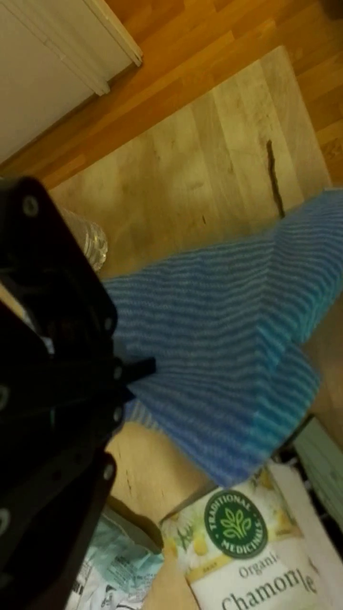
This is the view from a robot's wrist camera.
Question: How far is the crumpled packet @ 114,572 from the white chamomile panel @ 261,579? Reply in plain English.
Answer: I'd say 16.6 cm.

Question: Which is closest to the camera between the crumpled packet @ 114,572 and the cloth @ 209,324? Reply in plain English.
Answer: That's the cloth.

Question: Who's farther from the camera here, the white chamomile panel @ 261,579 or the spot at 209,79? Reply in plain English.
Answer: The spot at 209,79, it's more distant.

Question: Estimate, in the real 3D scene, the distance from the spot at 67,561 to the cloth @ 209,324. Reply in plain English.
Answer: Somewhere around 10.5 cm.

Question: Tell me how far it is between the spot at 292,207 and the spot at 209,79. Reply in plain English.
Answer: My estimate is 134.2 cm.

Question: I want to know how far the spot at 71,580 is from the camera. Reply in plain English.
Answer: I'd say 10.1 cm.

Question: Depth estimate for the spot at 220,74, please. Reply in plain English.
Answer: Around 133.0 cm.

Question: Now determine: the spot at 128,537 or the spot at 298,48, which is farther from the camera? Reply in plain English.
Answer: The spot at 298,48 is deeper.

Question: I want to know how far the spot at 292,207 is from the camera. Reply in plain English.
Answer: The spot at 292,207 sits about 27.7 cm away.

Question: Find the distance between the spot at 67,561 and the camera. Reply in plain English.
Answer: Looks like 9.8 cm.

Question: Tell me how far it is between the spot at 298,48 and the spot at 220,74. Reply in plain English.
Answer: 28.1 cm or so.

